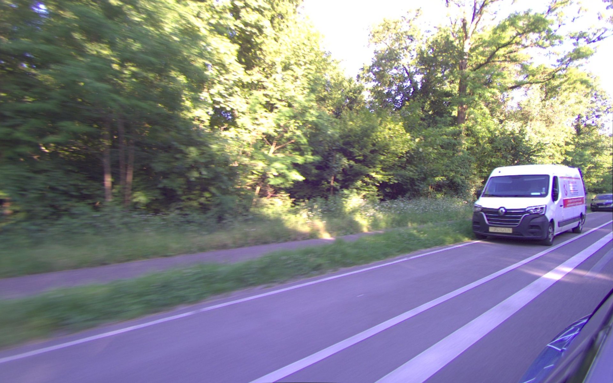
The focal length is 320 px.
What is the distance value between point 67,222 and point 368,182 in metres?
12.3

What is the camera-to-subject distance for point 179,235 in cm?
855

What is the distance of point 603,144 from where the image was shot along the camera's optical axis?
4820 cm

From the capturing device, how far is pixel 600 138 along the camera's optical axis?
4876 cm

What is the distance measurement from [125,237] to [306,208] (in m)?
6.44

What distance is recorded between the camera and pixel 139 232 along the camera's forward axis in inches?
330

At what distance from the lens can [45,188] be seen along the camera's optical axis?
26.3 feet

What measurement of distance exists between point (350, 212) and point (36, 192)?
10.4 m

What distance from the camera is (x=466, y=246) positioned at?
336 inches

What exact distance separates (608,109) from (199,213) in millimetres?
64723

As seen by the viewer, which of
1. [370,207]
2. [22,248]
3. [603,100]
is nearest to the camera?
[22,248]

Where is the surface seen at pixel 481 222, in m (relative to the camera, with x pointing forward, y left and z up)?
(9.87, -5.58, -1.05)

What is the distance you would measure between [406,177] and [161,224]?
1264 cm

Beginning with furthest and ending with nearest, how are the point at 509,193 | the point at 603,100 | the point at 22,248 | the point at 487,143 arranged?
the point at 603,100, the point at 487,143, the point at 509,193, the point at 22,248

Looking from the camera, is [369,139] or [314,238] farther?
[369,139]

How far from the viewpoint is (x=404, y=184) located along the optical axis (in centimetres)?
1670

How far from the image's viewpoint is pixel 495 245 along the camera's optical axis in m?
8.81

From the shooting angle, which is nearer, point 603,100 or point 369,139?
point 369,139

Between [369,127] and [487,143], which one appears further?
[487,143]

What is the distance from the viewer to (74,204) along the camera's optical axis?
8669mm

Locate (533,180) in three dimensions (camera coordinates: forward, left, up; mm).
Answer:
(10667, -7757, 249)

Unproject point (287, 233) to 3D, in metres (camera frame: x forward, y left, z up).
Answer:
(10.28, 0.47, -1.42)

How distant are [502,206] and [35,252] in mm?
11744
